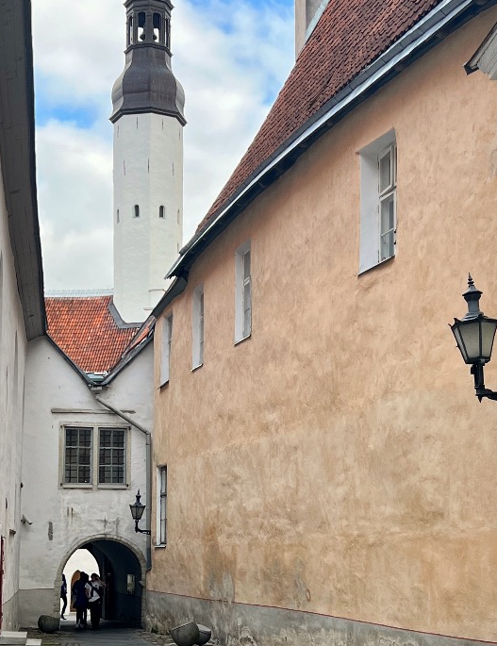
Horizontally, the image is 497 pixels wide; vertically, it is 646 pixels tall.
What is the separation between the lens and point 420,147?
12.3 meters

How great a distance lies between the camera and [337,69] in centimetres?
1565

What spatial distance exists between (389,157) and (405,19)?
1.57m

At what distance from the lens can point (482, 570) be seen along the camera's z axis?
34.3ft

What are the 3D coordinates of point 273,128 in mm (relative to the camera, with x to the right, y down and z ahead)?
(395, -3150, 18620)

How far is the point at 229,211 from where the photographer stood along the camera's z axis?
18726 mm

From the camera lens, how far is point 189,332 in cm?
2291

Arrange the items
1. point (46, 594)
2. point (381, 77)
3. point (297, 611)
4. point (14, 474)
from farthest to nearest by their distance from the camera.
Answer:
point (46, 594)
point (14, 474)
point (297, 611)
point (381, 77)

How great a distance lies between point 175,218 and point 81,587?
21365mm

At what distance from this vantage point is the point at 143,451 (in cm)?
2843

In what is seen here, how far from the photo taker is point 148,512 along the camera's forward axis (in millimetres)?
27678

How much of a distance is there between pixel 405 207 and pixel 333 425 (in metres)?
3.13

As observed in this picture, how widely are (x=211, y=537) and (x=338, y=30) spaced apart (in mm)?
8787

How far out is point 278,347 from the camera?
16.5m

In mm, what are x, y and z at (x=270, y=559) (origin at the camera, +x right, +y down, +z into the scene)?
(317, 3449, 16424)

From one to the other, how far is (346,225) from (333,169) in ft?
3.11

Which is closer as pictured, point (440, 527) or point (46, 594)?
point (440, 527)

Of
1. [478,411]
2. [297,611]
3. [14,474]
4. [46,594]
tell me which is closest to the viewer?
[478,411]

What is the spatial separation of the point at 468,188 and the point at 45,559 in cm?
1896

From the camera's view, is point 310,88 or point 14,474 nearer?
point 310,88

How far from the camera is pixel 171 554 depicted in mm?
23394

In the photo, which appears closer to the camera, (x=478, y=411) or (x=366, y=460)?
(x=478, y=411)

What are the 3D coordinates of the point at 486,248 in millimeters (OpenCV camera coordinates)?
(2244, -701, 10841)
